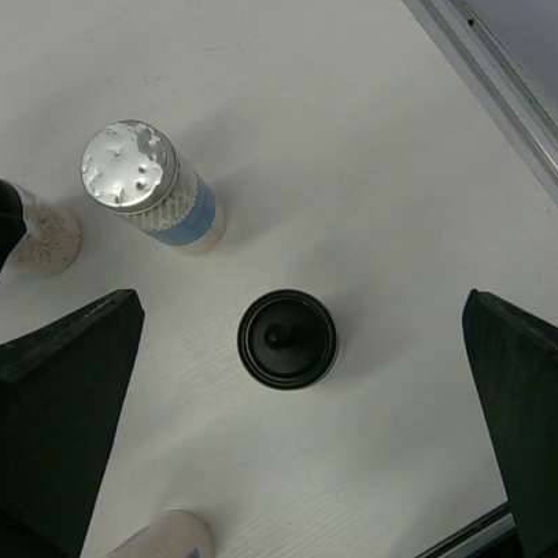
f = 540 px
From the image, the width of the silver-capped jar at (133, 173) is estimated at 5 centimeters.
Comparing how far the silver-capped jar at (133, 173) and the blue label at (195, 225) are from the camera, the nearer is the silver-capped jar.
